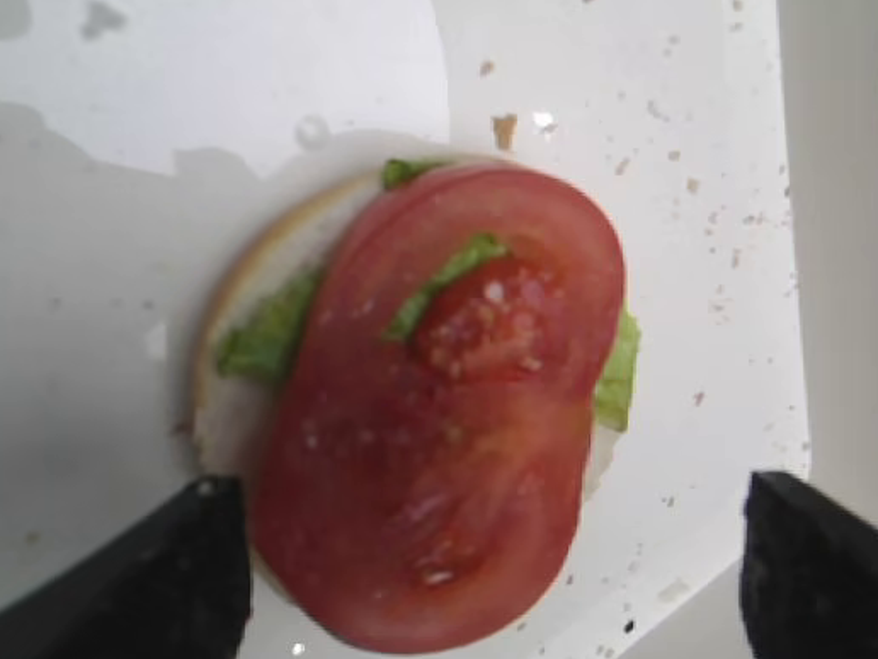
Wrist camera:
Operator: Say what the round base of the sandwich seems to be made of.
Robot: Bread
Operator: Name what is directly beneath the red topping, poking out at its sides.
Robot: Green lettuce
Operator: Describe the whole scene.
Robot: A partly assembled sandwich sits on a white surface, with red tomato and green lettuce on a pale round piece of bread. Crumbs are scattered around it, and the dark, blurry fingers of a gripper show at the lower left and lower right.
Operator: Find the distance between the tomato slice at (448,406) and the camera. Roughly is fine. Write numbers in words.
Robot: Fourteen centimetres
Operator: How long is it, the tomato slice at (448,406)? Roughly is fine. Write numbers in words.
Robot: Nine centimetres
